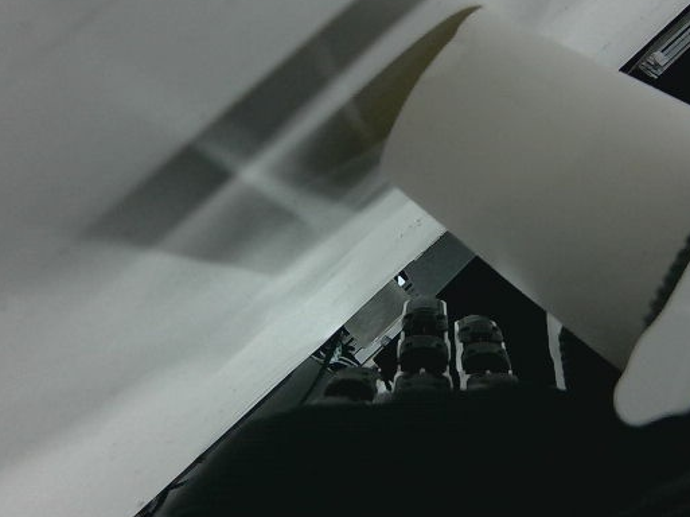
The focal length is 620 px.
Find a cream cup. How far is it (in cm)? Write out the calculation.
Position in the image: (560, 218)
Endpoints: (409, 90), (680, 249)
Size in pixels = √((680 − 409)² + (249 − 90)²) = 314 px
True size ≈ 6.7 cm
Depth = focal length × true size / size in pixels = 620 × 6.7 / 314 = 13.2 cm
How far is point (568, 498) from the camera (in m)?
0.079
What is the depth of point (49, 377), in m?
0.142
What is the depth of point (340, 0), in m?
0.108
